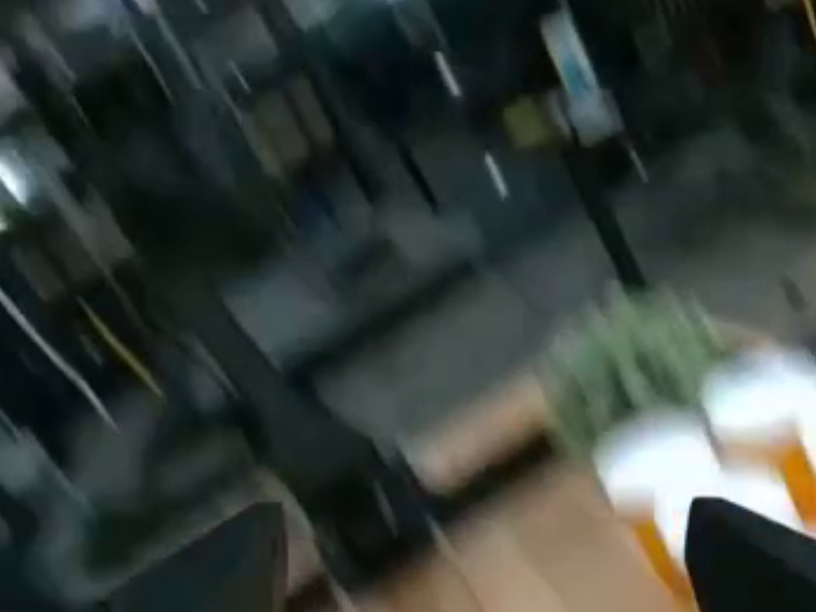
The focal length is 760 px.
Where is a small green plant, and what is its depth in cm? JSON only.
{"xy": [627, 362], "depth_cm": 57.8}
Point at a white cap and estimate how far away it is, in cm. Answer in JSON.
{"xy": [767, 397], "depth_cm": 30.6}
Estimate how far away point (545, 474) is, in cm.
72.2
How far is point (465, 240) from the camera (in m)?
1.081
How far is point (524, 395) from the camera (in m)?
0.868
